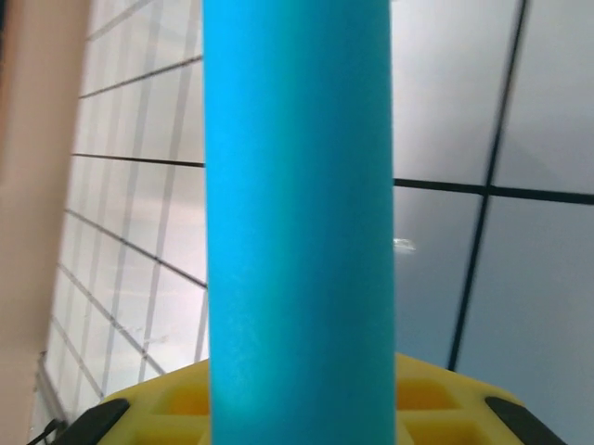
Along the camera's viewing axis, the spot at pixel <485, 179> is 6.1 inches out.
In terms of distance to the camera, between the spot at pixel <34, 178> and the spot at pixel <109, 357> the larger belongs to the spot at pixel <34, 178>.
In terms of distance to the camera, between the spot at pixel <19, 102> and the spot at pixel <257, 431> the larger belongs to the spot at pixel <19, 102>.
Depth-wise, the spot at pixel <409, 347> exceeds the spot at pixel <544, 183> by 1.3 inches.
